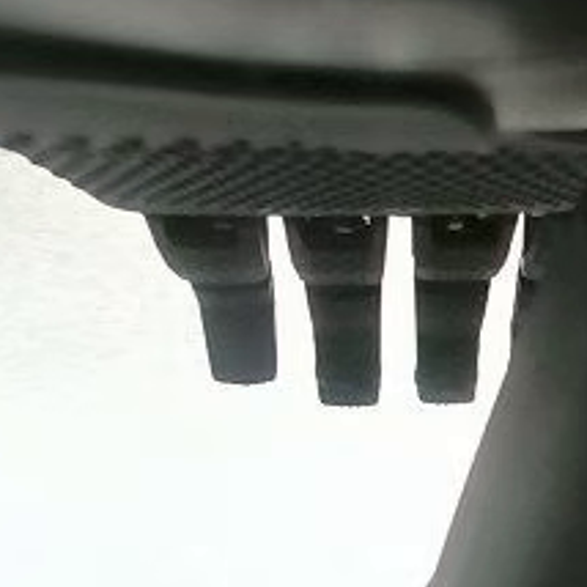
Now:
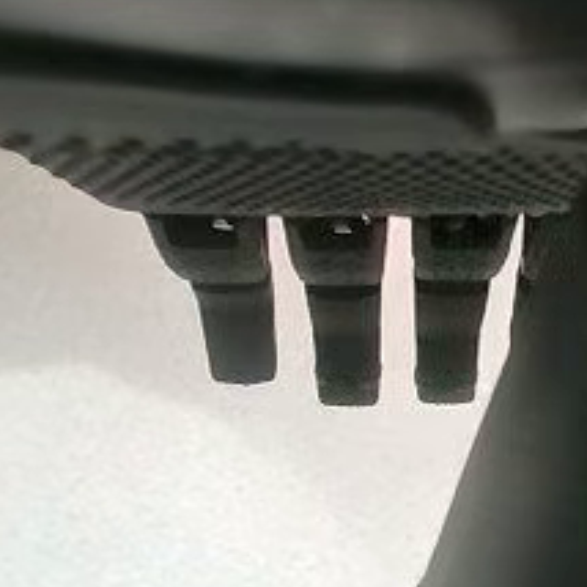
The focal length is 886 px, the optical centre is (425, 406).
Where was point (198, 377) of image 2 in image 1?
hidden
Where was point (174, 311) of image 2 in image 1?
hidden
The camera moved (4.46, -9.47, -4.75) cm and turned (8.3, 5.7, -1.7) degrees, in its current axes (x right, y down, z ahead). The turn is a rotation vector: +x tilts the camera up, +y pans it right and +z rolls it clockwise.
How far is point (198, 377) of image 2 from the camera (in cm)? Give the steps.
In image 1: hidden, so can't triangulate
Depth by eye ≈ 88.4 cm
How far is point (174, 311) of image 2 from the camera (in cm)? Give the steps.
In image 1: hidden, so can't triangulate
Depth by eye ≈ 92.2 cm
